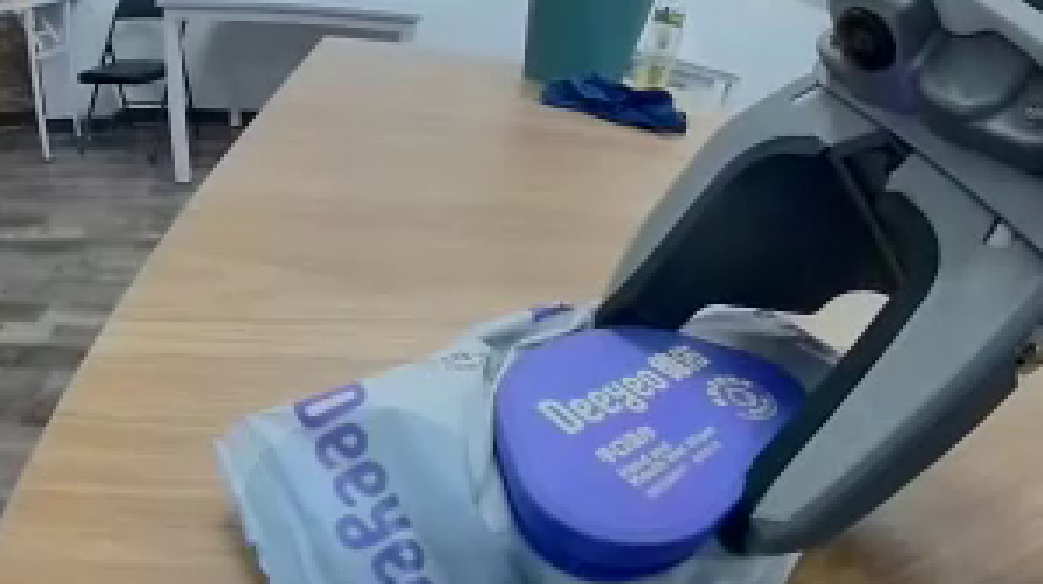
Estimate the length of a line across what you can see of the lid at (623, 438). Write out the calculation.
Physical size ≈ 6.5 cm
Edges: (512, 368), (731, 506)
Size in the image = √((731 - 512)² + (506 - 368)²) = 259 px
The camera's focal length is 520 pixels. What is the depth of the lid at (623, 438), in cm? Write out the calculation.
Distance = focal length · physical size / size in the image = 520 · 6.5 / 259 = 13.1 cm
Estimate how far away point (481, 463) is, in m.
0.12
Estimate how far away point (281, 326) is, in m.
0.18
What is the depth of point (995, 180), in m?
0.09
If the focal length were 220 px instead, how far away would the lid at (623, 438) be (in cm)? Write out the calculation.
Distance = focal length · physical size / size in the image = 220 · 6.5 / 259 = 5.5 cm
